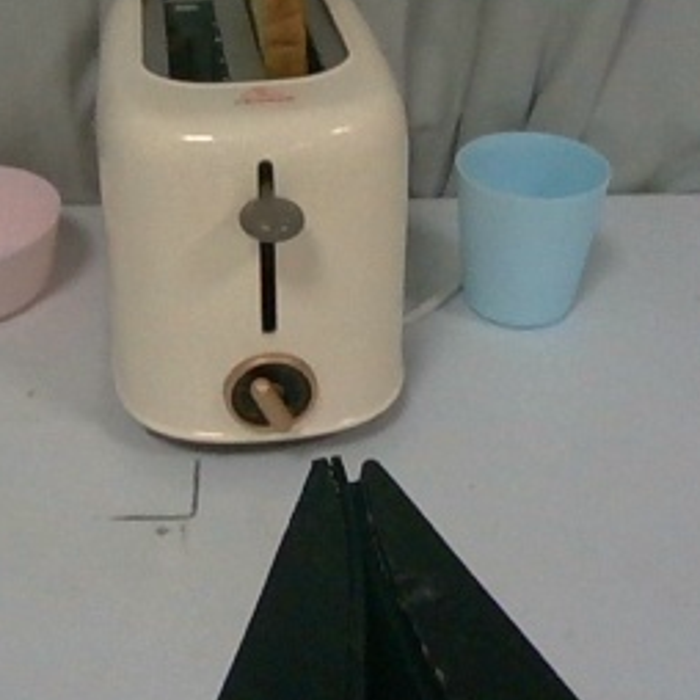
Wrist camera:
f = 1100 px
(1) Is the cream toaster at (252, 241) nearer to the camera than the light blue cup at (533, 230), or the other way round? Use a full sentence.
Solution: Looking at the light blue cup at (533, 230) and the cream toaster at (252, 241), what sits nearer the lens is the cream toaster.
